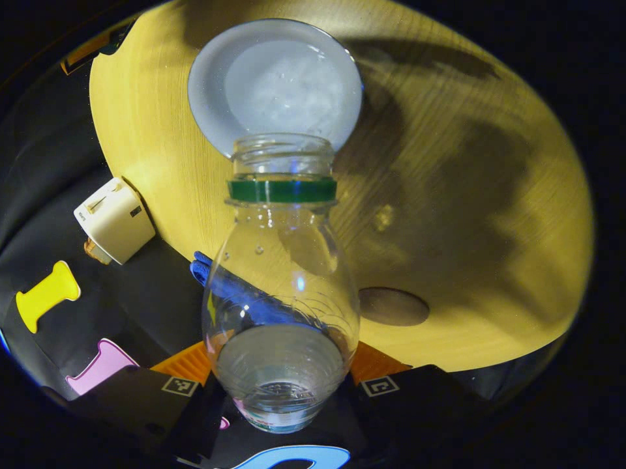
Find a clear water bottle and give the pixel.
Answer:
(282, 273)

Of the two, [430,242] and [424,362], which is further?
[424,362]

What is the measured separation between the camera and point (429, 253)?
0.13 m

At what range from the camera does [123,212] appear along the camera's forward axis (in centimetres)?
29.6

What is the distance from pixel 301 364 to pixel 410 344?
255 millimetres

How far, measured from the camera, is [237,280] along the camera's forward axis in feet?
0.23

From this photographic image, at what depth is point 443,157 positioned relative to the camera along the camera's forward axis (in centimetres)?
8.3

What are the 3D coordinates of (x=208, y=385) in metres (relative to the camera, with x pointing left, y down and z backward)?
(0.043, 0.078, -0.061)

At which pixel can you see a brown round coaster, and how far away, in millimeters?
(392, 306), 192 millimeters

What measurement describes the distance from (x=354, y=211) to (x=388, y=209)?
23 mm

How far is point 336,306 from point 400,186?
0.262 feet

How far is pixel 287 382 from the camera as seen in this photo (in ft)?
0.21

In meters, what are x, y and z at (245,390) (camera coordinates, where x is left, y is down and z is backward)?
(0.024, 0.076, -0.061)

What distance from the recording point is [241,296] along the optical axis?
68mm

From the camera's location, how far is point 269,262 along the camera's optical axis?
0.07 meters

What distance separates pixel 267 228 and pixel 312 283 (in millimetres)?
28

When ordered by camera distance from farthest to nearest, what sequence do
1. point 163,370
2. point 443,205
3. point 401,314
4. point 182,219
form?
point 182,219, point 401,314, point 443,205, point 163,370

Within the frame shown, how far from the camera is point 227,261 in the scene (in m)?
0.07

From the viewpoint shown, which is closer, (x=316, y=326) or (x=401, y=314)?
(x=316, y=326)
